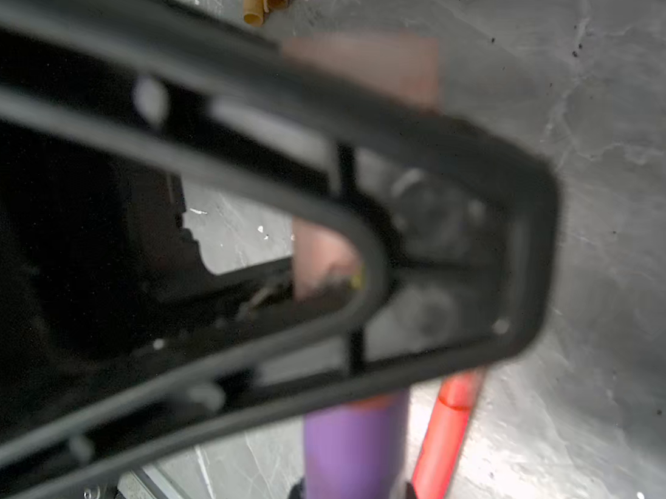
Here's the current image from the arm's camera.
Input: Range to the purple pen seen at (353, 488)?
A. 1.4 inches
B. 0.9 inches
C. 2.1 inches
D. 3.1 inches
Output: C.
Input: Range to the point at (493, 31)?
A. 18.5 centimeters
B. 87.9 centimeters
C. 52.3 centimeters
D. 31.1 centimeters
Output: A.
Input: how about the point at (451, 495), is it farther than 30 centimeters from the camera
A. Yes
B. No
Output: B.
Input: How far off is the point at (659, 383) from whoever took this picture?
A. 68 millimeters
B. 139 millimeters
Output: B.
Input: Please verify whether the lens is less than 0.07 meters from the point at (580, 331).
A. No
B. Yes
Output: A.
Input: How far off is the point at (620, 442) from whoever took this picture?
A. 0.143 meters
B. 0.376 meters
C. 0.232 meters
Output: A.
